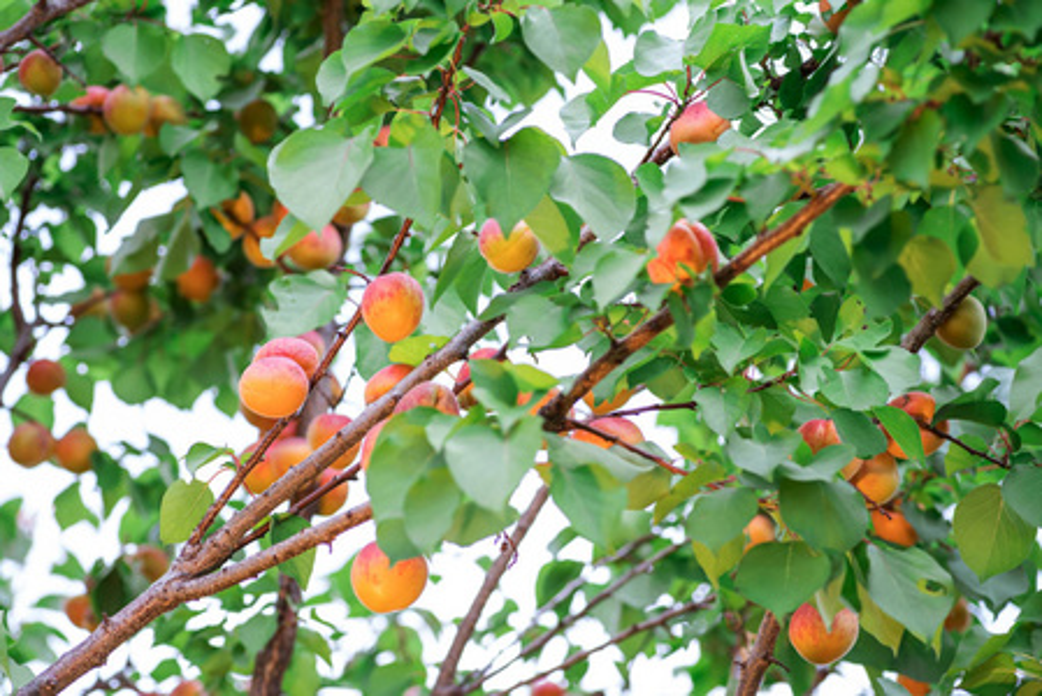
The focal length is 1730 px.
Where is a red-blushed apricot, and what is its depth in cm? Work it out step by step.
Pixel: (386, 581)
Opposite edges: (351, 571), (423, 588)
Apparent size = sqrt((423 - 351)**2 + (588 - 571)**2) = 74 px
Actual size ~ 4.7 cm
Distance from the camera = focal length * actual size / apparent size = 1730 * 4.7 / 74 = 109.9 cm
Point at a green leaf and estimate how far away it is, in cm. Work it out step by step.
Pixel: (511, 175)
Opposite edges: (479, 203), (551, 138)
Apparent size = sqrt((551 - 479)**2 + (203 - 138)**2) = 97 px
Actual size ~ 5.7 cm
Distance from the camera = focal length * actual size / apparent size = 1730 * 5.7 / 97 = 101.7 cm
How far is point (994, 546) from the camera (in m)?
1.174
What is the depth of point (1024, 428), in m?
1.207
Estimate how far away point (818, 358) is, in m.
1.108
